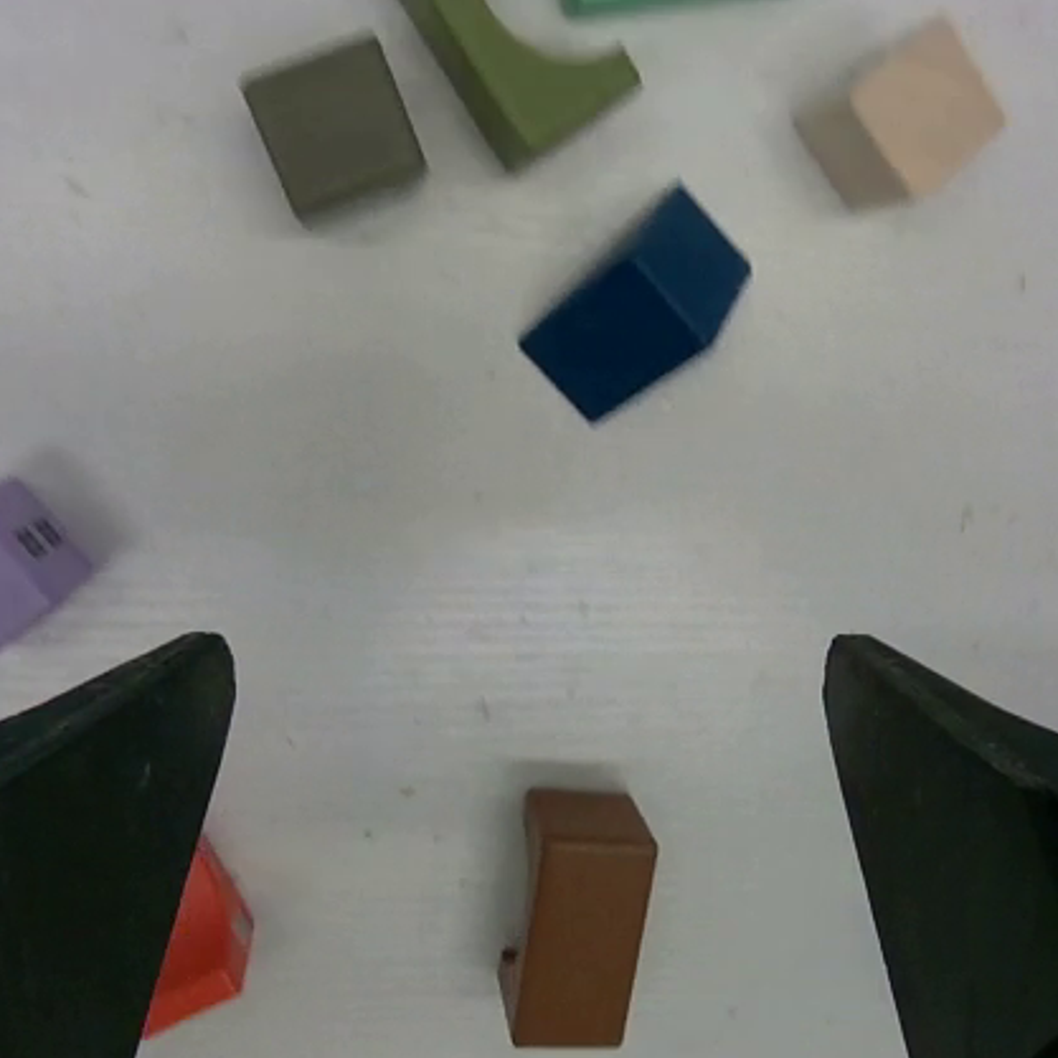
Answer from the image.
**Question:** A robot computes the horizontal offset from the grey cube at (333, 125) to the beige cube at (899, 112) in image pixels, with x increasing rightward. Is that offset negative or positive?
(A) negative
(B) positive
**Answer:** (B)

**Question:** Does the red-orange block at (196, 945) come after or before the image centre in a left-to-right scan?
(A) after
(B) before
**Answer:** (B)

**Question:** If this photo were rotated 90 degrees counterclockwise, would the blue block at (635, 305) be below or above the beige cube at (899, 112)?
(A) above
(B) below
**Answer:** (B)

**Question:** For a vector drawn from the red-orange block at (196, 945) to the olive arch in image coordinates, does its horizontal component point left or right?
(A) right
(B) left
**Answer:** (A)

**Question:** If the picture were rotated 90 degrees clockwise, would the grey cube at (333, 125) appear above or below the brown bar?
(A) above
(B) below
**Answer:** (A)

